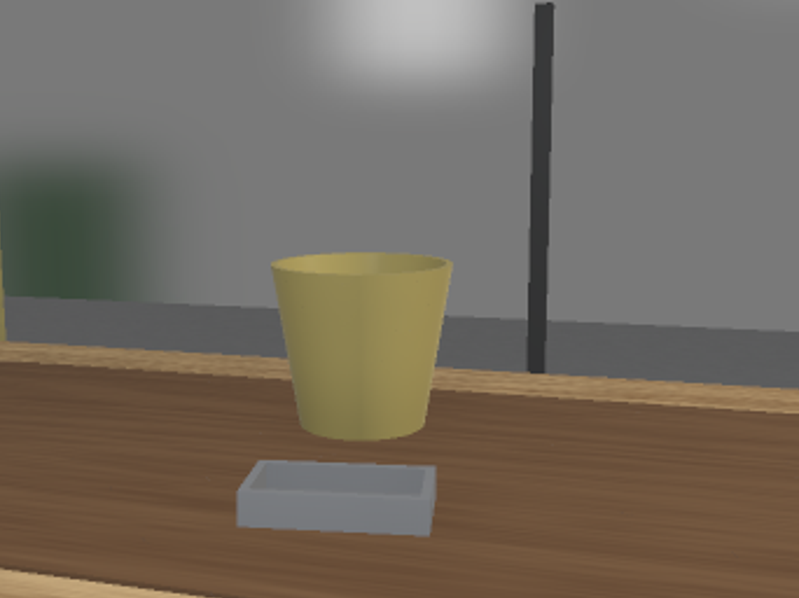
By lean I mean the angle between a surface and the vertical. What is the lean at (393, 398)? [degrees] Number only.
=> 10
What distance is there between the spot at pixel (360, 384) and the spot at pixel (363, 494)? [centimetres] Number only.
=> 10.8
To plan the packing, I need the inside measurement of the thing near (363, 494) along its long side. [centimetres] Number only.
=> 6.5
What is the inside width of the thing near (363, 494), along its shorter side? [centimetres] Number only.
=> 3.1
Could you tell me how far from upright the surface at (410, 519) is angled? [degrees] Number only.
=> 0
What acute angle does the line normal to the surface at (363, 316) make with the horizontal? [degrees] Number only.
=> 9
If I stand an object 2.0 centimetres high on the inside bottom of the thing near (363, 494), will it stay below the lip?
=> nope
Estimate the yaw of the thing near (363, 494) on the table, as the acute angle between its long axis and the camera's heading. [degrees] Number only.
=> 85
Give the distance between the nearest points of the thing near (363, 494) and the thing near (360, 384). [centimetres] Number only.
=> 7.2
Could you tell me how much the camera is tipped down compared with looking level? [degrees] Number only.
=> 9
